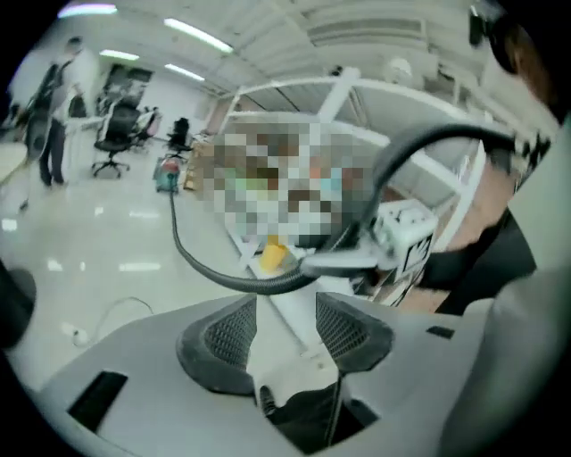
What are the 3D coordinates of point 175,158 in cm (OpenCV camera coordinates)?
(-301.7, -188.9, 280.1)

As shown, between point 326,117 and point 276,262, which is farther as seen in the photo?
point 276,262

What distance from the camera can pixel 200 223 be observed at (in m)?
1.500

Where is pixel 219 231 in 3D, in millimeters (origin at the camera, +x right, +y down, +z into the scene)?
(-843, 44, 1598)

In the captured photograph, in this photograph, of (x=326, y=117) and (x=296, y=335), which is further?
(x=296, y=335)

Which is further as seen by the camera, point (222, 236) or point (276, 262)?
point (222, 236)

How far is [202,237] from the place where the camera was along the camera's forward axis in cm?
134.5

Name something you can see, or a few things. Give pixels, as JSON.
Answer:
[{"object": "hose", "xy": [211, 274]}]

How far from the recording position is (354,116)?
1.086 m

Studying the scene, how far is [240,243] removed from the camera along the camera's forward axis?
1363 millimetres

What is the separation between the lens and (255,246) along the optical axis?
3.931ft

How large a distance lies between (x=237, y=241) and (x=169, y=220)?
835 millimetres

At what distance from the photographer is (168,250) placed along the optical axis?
3.155ft

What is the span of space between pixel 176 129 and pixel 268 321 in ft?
14.758

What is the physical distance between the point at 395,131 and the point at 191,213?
2446 mm

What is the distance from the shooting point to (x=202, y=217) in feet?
5.304

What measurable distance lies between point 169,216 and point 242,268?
1.060m

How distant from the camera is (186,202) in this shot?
1.675 m
